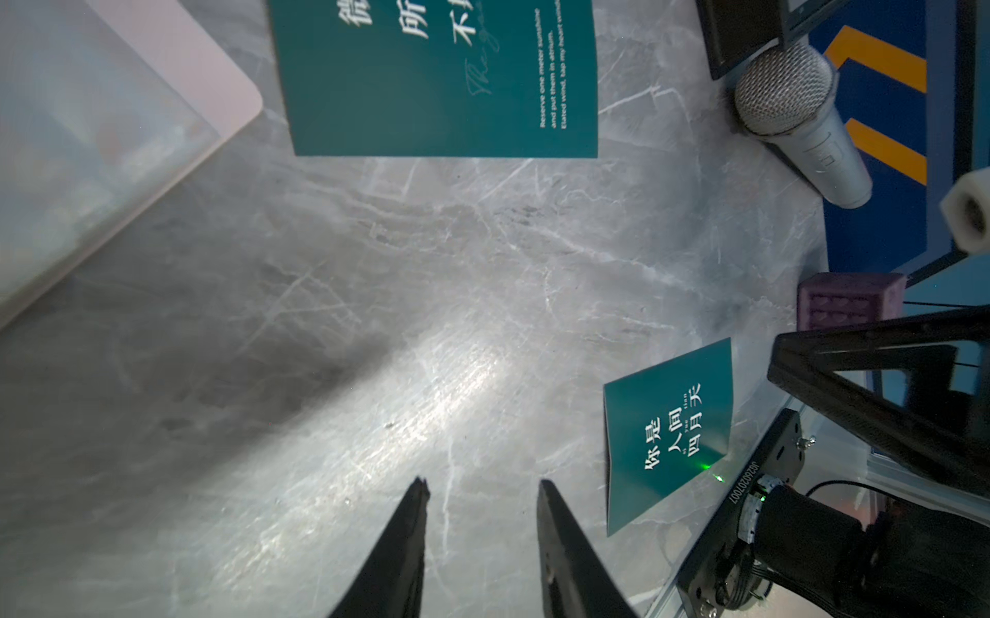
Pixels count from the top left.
Input: Which is horizontally closer to the left edge of the image, the small purple block at (846, 299) or the pale pink-white soft-cover album at (106, 135)?
Output: the pale pink-white soft-cover album
Input: If you stood in front of the camera looking at it, would the silver microphone at (803, 117) be on your left?
Output: yes
Input: Splitting the image with a vertical line between the pale pink-white soft-cover album at (106, 135) and the silver microphone at (803, 117), is the silver microphone at (803, 117) in the right or left part?
Output: right
Input: Suppose the silver microphone at (803, 117) were placed in the pale pink-white soft-cover album at (106, 135)'s spot. Would it appear larger in the camera image than it does now?
Output: yes
